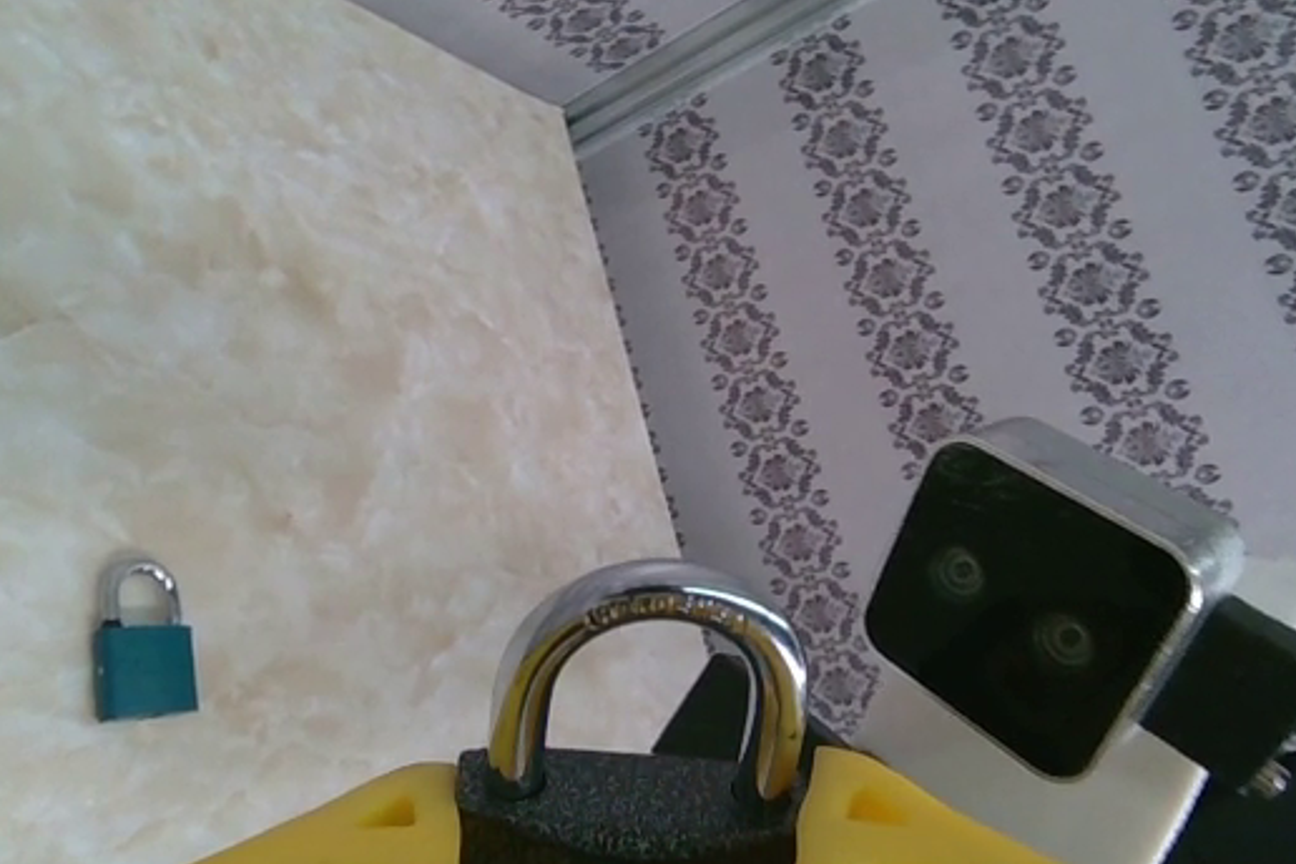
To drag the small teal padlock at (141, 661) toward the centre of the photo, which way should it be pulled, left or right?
Right
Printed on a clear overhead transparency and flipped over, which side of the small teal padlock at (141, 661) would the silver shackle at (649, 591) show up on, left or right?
Left
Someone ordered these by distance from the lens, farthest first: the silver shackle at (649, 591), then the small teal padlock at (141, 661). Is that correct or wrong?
Wrong
